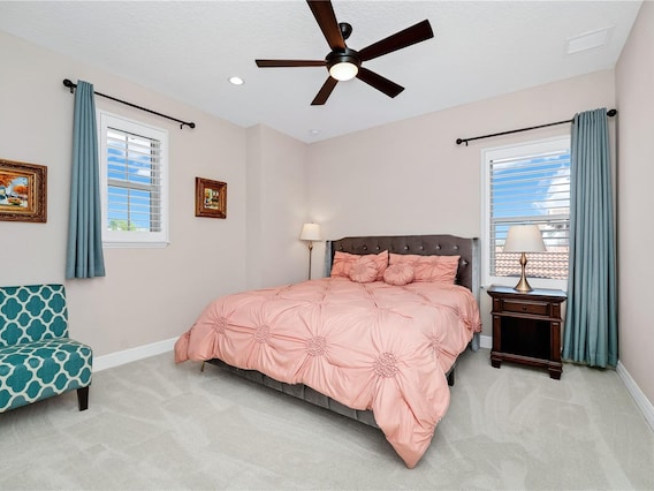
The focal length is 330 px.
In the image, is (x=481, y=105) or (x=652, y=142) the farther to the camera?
(x=481, y=105)

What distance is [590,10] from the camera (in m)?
2.31

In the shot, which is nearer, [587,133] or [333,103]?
[587,133]

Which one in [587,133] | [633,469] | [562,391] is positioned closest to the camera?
[633,469]

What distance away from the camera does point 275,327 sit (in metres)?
2.33

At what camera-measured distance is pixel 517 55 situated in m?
2.86

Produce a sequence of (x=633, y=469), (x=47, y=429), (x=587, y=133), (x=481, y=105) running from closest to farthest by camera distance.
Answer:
(x=633, y=469), (x=47, y=429), (x=587, y=133), (x=481, y=105)

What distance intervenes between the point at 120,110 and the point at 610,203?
4682 millimetres

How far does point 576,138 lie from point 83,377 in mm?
4546

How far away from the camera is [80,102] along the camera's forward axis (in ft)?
9.46

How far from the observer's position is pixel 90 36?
8.64 ft

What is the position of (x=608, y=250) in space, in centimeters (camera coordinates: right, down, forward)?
(248, 5, 285)

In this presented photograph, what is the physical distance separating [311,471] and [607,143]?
3.57 m

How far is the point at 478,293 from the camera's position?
12.1 feet

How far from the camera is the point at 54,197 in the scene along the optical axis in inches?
112

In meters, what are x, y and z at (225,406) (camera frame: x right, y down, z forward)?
(-0.73, 1.15, 2.35)

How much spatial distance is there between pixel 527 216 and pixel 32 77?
4.77 metres

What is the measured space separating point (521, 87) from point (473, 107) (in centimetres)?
50

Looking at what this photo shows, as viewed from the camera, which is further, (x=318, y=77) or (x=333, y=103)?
(x=333, y=103)

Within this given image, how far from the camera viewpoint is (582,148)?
3.02 metres

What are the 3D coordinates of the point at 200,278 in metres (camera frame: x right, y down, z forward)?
(-1.55, 0.40, 4.02)

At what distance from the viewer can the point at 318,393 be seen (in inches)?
83.6

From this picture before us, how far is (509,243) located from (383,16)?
87.2 inches
